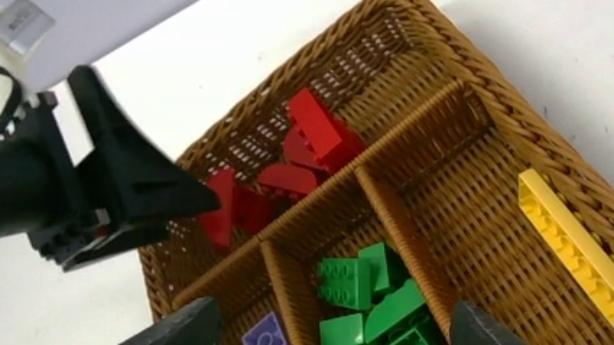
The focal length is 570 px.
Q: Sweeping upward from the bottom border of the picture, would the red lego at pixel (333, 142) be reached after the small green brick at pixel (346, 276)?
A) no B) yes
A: B
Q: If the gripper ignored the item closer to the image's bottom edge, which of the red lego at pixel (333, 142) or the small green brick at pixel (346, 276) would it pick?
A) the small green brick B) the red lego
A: B
